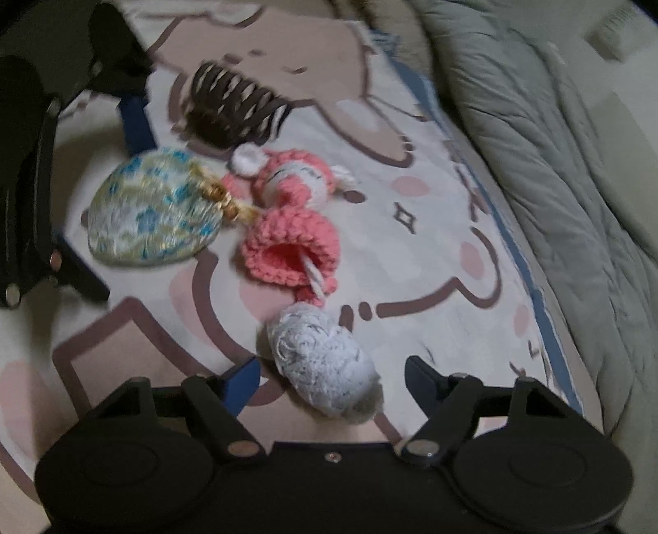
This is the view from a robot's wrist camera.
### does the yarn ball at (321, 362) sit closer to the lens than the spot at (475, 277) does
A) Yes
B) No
A

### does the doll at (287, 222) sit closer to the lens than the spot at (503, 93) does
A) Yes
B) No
A

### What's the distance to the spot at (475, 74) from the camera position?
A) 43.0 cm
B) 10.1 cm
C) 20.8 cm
A

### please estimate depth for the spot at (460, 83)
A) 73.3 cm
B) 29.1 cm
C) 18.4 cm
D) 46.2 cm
D

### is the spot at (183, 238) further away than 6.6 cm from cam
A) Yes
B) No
A

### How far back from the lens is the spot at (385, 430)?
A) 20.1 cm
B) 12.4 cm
A

